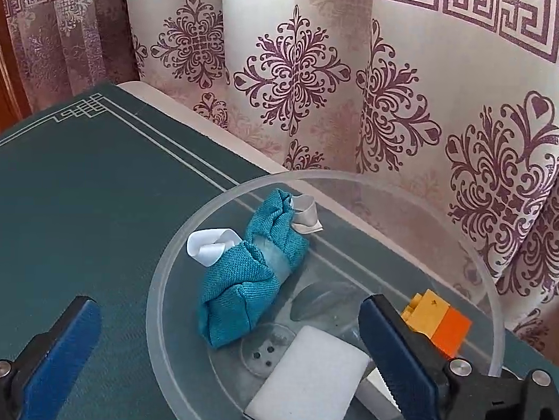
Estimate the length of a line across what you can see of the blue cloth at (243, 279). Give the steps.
Actual size ≈ 9.7 cm
Opposite edges: (202, 335), (293, 213)
Size in pixels = sqrt((293 - 202)^2 + (335 - 213)^2) = 152 px
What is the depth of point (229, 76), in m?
0.315
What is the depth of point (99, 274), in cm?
22.9
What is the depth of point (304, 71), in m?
0.328
